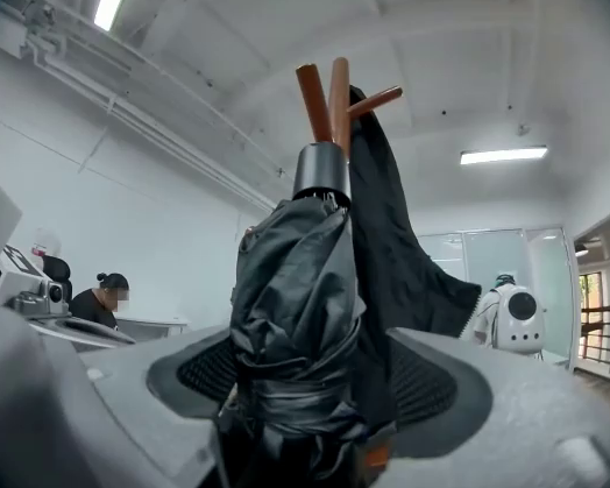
Query: Distance, the spot at pixel column 172, row 165 to the pegs at pixel column 316, row 94?
Result: 293 centimeters.
Query: Next: depth of the spot at pixel column 420, row 184 minus depth of the spot at pixel column 176, row 155.
Result: 117 centimeters.
Query: What's the range from the camera to the pegs at pixel column 316, row 94?
Result: 12 centimeters.
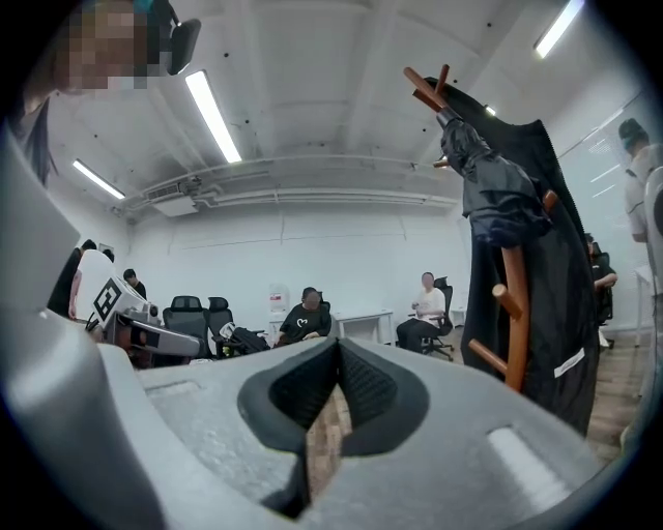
Query: Distance, the spot at pixel column 307, row 129 to the spot at pixel column 250, row 294?
Result: 302 centimeters.
Query: Next: depth of the spot at pixel column 435, row 233 minus depth of the spot at pixel column 311, row 133.
Result: 91 centimeters.
Query: What's the range from the camera to the spot at pixel column 276, row 316?
Result: 233 centimeters.
